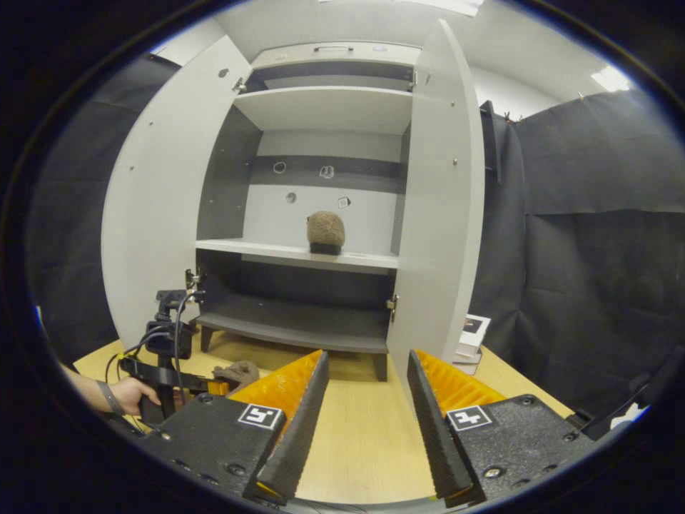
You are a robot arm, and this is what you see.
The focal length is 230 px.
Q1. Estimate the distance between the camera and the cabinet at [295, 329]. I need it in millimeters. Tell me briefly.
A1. The cabinet at [295, 329] is at a depth of 473 millimetres.

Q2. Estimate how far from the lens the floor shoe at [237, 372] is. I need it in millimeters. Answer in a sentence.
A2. The floor shoe at [237, 372] has a depth from the camera of 321 millimetres.

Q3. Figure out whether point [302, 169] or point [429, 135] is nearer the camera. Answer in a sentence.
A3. In the depth comparison of point [429, 135] and point [302, 169], the closer one is point [429, 135].

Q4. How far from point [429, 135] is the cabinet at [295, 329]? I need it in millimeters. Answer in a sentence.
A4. The 3D distance between the cabinet at [295, 329] and point [429, 135] comes to 493 millimetres.

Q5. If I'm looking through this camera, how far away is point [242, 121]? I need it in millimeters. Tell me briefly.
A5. Point [242, 121] is at a depth of 527 millimetres.

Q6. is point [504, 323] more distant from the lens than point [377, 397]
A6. Yes.

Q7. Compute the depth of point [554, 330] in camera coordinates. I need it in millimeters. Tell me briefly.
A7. Point [554, 330] is at a depth of 657 millimetres.

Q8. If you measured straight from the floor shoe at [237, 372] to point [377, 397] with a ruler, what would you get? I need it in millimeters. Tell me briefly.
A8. Straight-line distance, the floor shoe at [237, 372] to point [377, 397]: 284 millimetres.

